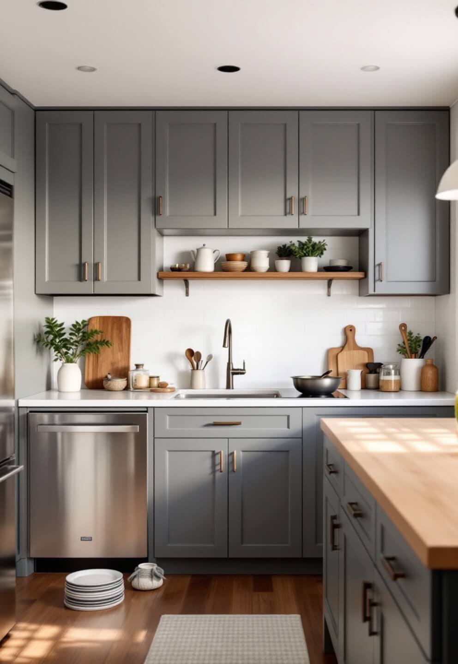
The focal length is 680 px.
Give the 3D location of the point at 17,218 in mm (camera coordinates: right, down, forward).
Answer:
(-1150, -617, 3684)

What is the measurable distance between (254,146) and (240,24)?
1097 mm

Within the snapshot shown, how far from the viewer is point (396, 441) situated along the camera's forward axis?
2242 millimetres

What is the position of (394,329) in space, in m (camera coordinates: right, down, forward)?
(1.04, -0.02, 4.28)

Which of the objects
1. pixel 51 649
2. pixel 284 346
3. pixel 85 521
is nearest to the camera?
pixel 51 649

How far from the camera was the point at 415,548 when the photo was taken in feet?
4.19

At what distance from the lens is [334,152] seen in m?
3.95

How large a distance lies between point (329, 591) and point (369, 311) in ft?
6.71

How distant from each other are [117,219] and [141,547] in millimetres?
1855

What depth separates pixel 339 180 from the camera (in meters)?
3.95

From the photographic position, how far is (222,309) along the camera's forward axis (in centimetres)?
430

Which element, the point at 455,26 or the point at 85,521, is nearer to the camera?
the point at 455,26

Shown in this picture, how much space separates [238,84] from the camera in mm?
3574

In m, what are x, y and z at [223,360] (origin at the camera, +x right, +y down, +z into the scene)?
(-0.03, 0.18, 4.29)

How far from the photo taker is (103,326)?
428 centimetres

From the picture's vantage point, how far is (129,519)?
3.63 m

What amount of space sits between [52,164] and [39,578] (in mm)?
2346

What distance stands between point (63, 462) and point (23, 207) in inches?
56.1

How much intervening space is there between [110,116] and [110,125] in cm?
5

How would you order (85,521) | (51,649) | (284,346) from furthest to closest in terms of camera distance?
(284,346), (85,521), (51,649)

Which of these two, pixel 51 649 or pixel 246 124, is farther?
pixel 246 124

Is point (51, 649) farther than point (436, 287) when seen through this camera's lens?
No

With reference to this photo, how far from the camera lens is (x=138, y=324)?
4309mm
